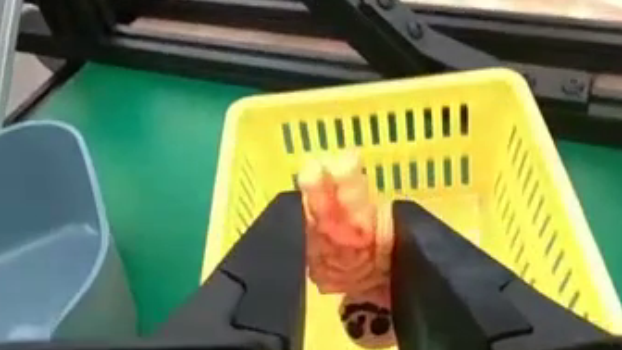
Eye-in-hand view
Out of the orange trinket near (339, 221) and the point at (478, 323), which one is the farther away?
orange trinket near (339, 221)
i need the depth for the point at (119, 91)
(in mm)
351
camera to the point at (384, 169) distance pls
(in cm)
24.9
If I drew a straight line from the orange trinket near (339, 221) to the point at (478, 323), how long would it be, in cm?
3.9
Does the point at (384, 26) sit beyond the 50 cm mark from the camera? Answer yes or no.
No.
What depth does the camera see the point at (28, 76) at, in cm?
38.5
